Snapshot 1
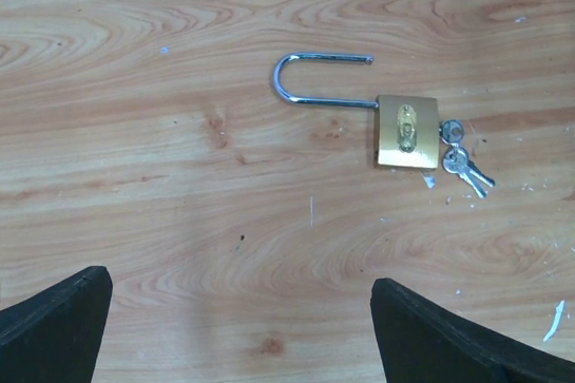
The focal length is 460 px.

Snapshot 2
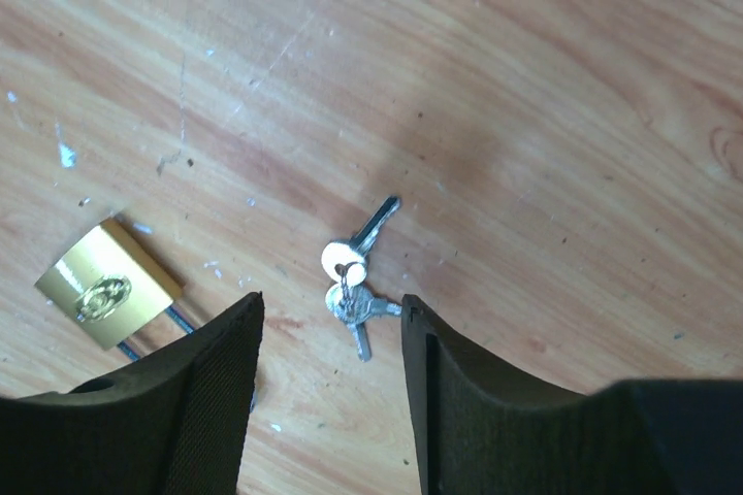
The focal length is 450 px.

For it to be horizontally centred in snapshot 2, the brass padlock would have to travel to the right.
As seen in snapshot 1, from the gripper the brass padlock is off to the right.
